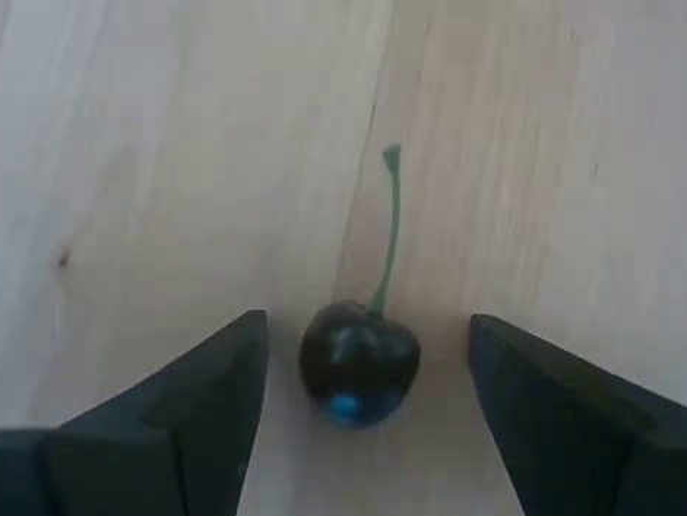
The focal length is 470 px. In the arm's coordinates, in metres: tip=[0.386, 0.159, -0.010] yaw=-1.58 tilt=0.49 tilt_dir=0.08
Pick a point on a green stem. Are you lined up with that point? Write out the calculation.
Green stem: pixel (393, 219)
Where the gripper would land: (374, 339)
Gap right in the image ~ 0.005 m
Gap up in the image ~ 0.027 m
Image right, in the arm's axes = (cos(yaw), sin(yaw)) = (cos(-1.58), sin(-1.58)) = (-0.009, -1.000)
Image up, in the arm's axes = (-sin(yaw), cos(yaw)) = (1.000, -0.009)
Move = gap right * image right + gap up * image up = 0.005 * (-0.009, -1.000) + 0.027 * (1.000, -0.009) = (0.027, -0.005) m
New position = tip + move = (0.386, 0.159) + (0.027, -0.005) = (0.413, 0.154) m
Distance to move = sqrt(0.027**2 + (-0.005)**2) = 0.027 m
Lined up (within 0.02 m)? 0.027 >= 0.02, so no
